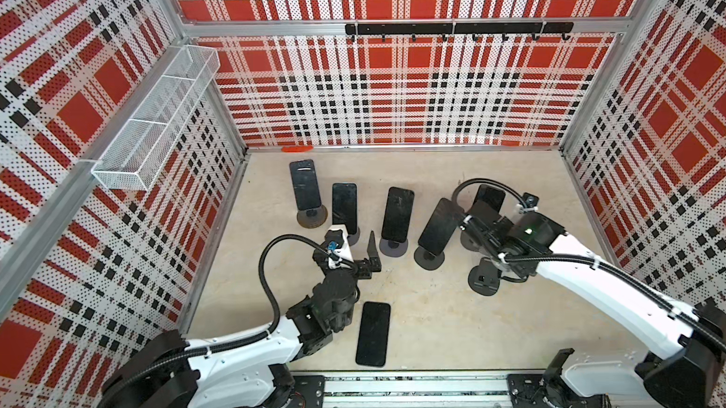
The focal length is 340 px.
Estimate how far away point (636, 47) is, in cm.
92.9
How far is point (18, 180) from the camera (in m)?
0.527
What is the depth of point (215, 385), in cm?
48.2
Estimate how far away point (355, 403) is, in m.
0.742
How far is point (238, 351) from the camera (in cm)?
49.7
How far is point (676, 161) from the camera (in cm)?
79.9
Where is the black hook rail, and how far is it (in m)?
(443, 28), 0.896 m
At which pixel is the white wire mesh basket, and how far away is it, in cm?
(134, 161), 69.4 cm
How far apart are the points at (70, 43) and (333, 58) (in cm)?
58.0
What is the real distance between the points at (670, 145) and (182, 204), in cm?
124.6
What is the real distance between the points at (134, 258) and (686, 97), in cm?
128.2
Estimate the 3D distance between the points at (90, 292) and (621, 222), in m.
1.286
